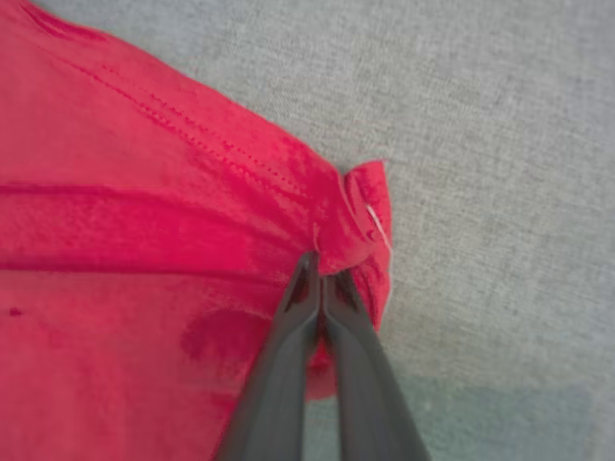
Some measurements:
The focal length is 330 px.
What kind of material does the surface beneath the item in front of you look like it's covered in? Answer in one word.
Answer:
Fabric
What's the distance between the garment seen at (81, 226) and pixel (69, 95)? Report lengths in m.
Answer:
0.044
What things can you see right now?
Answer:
I can see a piece of red cloth with stitched seams, the grey surface it lies on, and the dark fingers of my gripper.
Distance of the garment seen at (81, 226) from the lens? Report lengths in m.
Answer:
0.103
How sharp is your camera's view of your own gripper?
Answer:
The gripper's fingers look soft and blurry rather than sharply focused.
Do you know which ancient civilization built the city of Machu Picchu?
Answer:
The Inca
How far into the scene is pixel (24, 149), counting from the camera? Report lengths in m.
Answer:
0.103
